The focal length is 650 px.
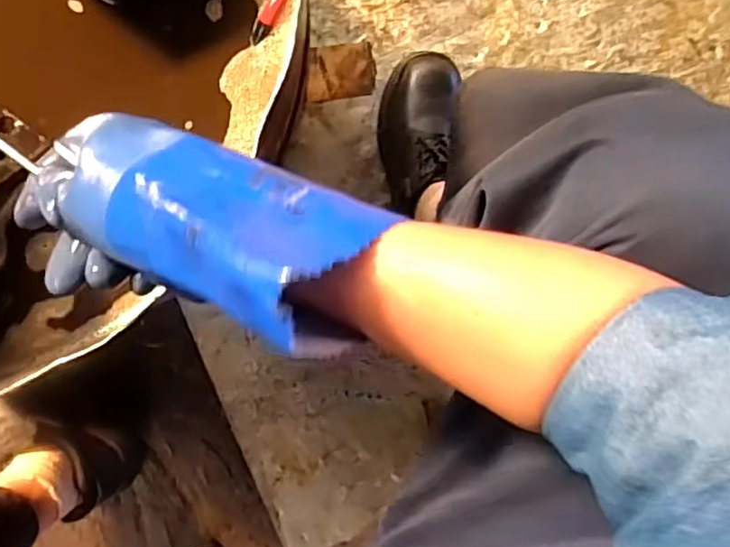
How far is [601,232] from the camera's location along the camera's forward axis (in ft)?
0.99

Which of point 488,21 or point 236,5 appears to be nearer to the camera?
point 236,5

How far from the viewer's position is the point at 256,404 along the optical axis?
76.6cm

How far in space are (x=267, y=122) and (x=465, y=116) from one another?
206 mm

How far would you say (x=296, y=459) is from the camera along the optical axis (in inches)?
30.60

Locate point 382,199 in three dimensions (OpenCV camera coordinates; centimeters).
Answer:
(1.7, -8.6, 74.1)

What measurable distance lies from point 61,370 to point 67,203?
0.46 m

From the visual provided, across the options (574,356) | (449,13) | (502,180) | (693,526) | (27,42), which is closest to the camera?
(693,526)

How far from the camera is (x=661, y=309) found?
254 millimetres

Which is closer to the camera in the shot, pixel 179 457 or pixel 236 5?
pixel 236 5

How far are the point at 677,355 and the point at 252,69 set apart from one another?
0.33 metres

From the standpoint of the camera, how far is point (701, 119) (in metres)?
0.29

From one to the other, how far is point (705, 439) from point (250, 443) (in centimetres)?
60.9

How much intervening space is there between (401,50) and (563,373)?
0.55 meters

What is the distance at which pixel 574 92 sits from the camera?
0.42 metres

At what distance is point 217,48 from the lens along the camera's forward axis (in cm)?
45.1

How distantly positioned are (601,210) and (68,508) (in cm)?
59.3

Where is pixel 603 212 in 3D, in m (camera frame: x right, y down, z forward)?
(0.105, -0.028, 0.304)

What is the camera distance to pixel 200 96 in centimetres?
45.3

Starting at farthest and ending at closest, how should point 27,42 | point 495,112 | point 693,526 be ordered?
point 495,112 → point 27,42 → point 693,526

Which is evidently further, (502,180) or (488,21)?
(488,21)

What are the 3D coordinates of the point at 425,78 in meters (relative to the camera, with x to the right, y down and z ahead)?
(0.063, -0.213, 0.706)

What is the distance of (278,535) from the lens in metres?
0.78
